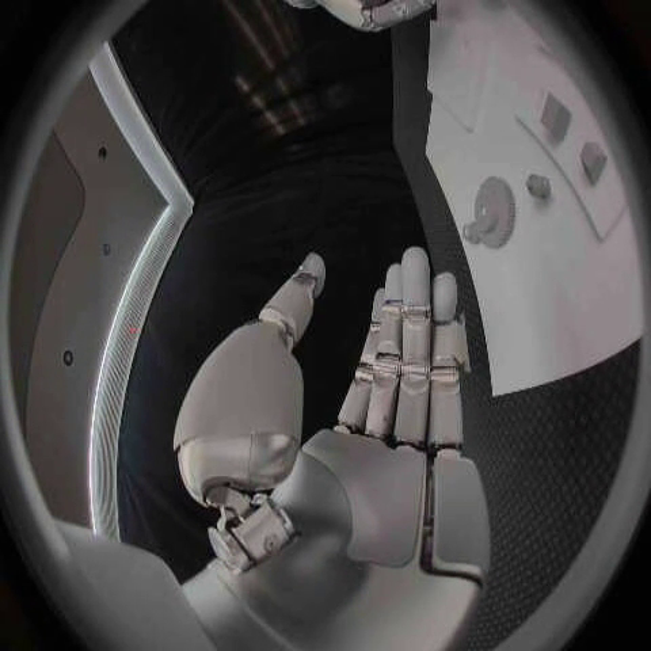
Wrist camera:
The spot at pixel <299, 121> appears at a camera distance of 36 inches.
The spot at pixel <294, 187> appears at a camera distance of 41 inches.
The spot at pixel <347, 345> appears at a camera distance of 28 inches.
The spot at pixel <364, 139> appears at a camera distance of 39 inches.
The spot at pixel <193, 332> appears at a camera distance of 35 inches.
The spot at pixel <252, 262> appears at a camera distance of 37 inches.
